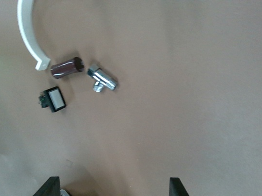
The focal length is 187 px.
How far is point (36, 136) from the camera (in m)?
0.505
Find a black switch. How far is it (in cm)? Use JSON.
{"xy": [53, 100], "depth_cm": 39.6}
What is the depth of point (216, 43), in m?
0.268
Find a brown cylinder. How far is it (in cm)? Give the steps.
Position in the image: (65, 67)
Endpoints: (51, 73), (82, 62)
Apparent size = √((82 - 51)² + (73 - 62)²) = 33 px
Actual size ≈ 6.6 cm
Distance = focal length · actual size / apparent size = 187 · 6.6 / 33 = 37.4 cm
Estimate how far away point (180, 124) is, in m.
0.338
